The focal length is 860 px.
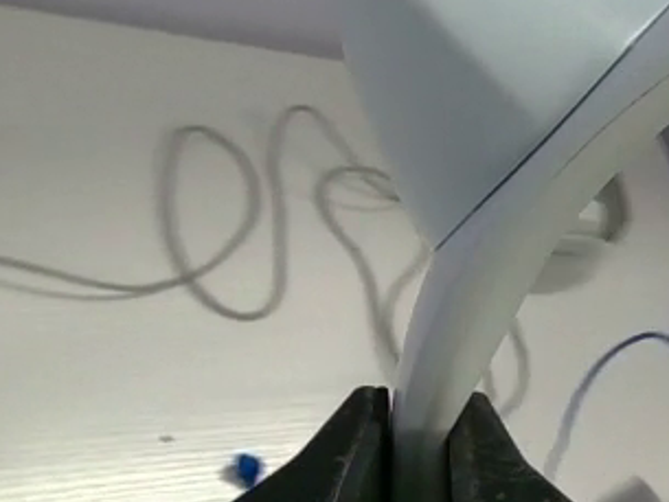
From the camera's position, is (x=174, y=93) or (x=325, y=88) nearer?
(x=174, y=93)

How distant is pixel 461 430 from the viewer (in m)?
0.12

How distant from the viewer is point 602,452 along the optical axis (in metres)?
0.69

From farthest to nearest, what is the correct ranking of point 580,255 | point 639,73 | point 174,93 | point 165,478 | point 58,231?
point 580,255
point 174,93
point 58,231
point 165,478
point 639,73

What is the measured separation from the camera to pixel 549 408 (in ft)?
2.26

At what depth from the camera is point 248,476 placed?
54.6 centimetres

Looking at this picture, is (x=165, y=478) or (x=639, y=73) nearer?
(x=639, y=73)

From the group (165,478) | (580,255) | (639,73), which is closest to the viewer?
(639,73)

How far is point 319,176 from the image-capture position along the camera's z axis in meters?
0.70

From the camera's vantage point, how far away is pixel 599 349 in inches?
29.52

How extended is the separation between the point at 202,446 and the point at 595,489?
12.83 inches

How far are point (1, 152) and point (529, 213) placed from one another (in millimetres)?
538

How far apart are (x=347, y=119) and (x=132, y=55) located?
0.585 ft

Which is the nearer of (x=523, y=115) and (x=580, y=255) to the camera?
(x=523, y=115)

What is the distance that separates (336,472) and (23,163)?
0.53 m

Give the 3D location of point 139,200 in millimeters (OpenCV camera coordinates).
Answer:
(-131, -33, 614)

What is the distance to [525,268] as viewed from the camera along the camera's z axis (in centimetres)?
11.2

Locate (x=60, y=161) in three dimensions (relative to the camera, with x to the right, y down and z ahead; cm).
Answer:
(-17.9, -5.8, 60.4)

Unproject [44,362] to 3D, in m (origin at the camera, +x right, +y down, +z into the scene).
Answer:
(-0.169, 0.067, 0.531)

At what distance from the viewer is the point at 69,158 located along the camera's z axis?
1.991ft

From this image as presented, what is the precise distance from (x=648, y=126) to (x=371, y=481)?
57 mm

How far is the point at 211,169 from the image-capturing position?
655mm

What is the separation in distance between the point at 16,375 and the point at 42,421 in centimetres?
3.1
